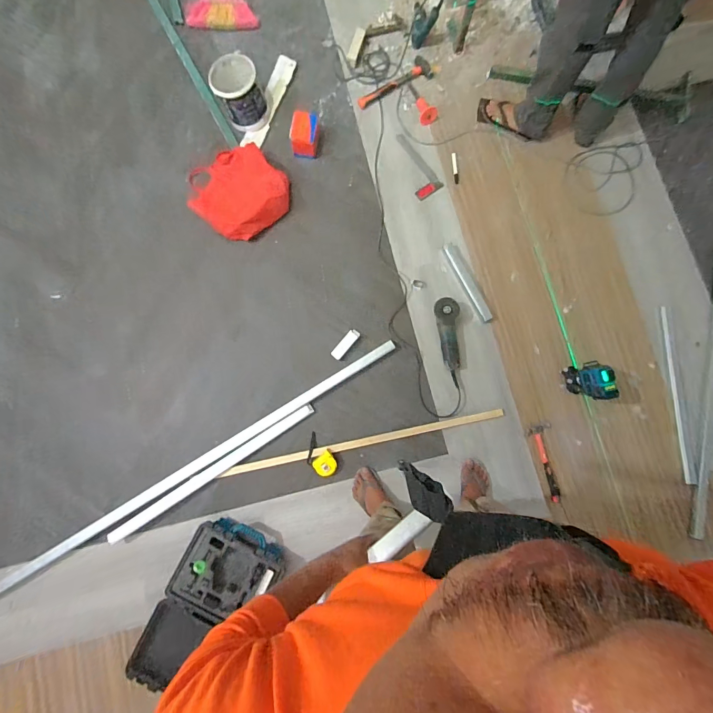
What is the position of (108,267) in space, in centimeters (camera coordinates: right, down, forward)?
(-98.4, -35.4, 146.9)

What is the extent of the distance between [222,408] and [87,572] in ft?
2.366

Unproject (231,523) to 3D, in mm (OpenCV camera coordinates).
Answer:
(-426, 567, 1263)

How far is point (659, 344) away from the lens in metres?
1.428

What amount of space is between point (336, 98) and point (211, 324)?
108.0cm

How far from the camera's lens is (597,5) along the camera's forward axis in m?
1.077

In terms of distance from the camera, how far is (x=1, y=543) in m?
1.324

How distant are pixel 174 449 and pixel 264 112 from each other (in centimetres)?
136.6

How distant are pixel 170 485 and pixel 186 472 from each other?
70 mm

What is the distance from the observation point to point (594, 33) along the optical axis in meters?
1.133

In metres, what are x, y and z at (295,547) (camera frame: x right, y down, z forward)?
(-0.214, 0.671, 1.304)

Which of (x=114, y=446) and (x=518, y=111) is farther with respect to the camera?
(x=518, y=111)

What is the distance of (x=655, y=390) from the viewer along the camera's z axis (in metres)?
1.401

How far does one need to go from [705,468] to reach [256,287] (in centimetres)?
181.9

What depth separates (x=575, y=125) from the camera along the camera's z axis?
1477 mm

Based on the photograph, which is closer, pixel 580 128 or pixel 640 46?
pixel 640 46

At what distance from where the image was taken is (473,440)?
4.494 feet

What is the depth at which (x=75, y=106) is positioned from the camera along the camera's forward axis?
153.6 centimetres

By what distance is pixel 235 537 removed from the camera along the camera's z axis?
1.245 metres

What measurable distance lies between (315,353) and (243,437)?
0.416m

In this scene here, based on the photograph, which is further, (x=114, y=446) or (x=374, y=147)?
(x=374, y=147)
